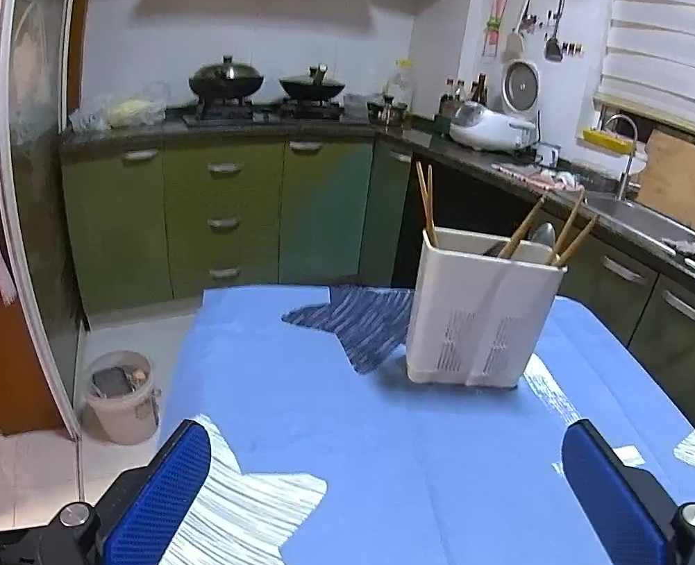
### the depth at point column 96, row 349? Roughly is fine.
Roughly 1.51 meters.

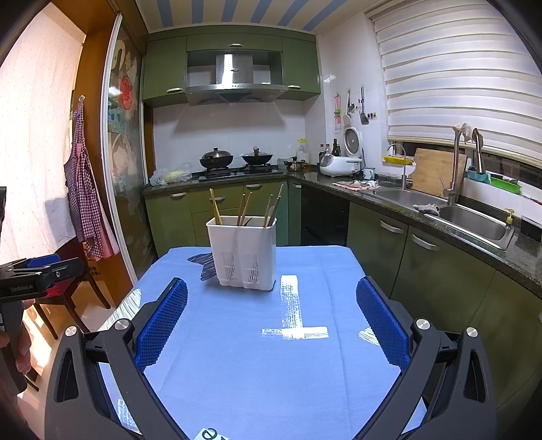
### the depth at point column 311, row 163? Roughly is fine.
Roughly 2.29 meters.

